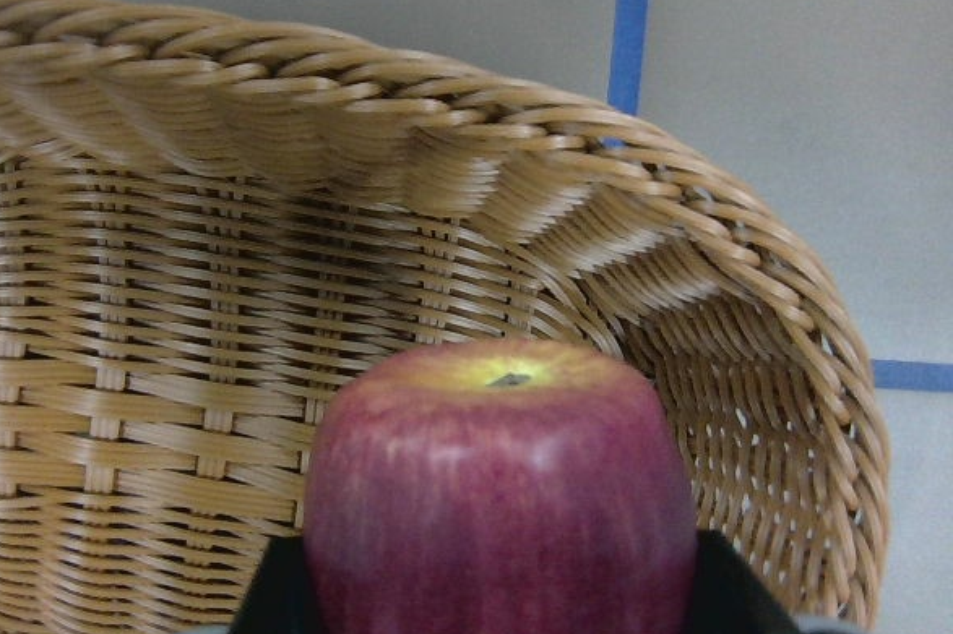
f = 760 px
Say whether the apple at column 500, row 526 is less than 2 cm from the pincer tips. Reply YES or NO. NO.
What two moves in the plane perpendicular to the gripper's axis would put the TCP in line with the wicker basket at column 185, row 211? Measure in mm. The gripper should go 86 mm to the left and 74 mm up.
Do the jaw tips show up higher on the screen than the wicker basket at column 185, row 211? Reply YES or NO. NO.
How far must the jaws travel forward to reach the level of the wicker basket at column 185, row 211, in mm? It's 71 mm.
